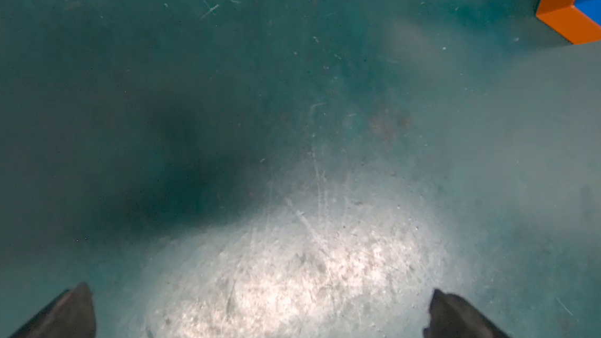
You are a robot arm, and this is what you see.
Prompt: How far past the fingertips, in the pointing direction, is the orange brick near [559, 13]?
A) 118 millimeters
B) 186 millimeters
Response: A) 118 millimeters

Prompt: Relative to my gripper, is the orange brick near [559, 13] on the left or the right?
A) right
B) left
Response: A) right

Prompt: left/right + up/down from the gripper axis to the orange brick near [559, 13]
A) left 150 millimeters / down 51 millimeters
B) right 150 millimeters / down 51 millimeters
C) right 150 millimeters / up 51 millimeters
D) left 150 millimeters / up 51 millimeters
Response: C) right 150 millimeters / up 51 millimeters

